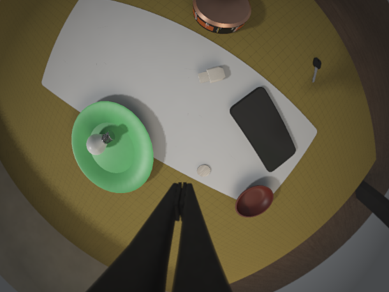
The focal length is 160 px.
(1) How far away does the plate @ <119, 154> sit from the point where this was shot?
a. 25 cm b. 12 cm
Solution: a
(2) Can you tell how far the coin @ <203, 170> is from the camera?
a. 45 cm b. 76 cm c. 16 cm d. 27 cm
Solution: d
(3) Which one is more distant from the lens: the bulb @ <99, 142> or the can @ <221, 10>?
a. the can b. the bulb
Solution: b
